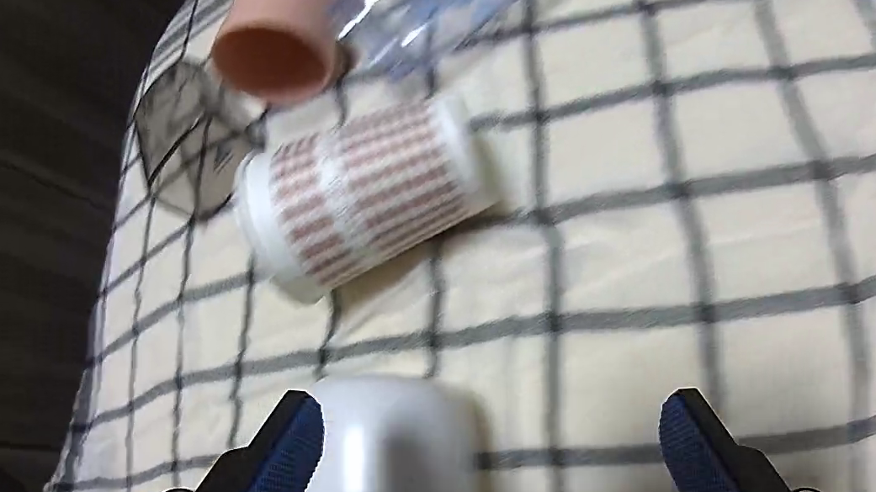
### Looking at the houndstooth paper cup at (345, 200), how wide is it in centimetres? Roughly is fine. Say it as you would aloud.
Six centimetres.

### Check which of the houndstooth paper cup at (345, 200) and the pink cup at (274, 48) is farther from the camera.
The pink cup.

